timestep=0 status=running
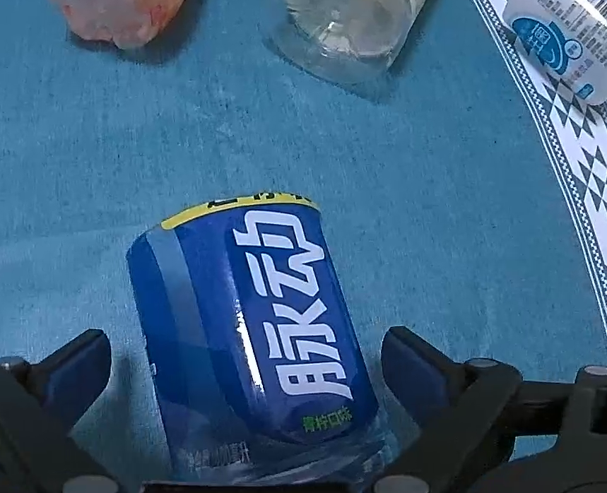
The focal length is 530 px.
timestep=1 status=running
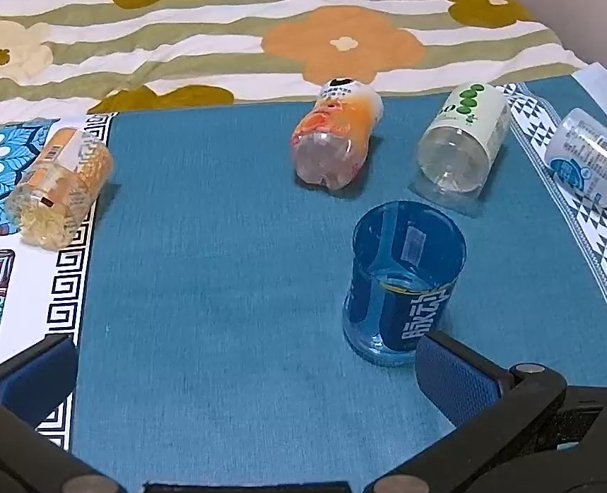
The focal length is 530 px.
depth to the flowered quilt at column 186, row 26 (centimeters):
93.2
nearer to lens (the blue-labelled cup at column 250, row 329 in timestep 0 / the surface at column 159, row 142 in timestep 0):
blue-labelled cup at column 250, row 329 in timestep 0
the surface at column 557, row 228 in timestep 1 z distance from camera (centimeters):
41.0
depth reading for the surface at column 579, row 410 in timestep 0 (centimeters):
8.2
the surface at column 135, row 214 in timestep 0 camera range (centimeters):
19.7
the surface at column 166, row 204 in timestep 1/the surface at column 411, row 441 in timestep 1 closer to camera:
surface at column 411, row 441 in timestep 1
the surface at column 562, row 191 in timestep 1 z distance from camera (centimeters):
43.9
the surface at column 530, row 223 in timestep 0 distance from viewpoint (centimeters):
23.2
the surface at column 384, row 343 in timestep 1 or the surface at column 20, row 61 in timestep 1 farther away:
surface at column 20, row 61 in timestep 1
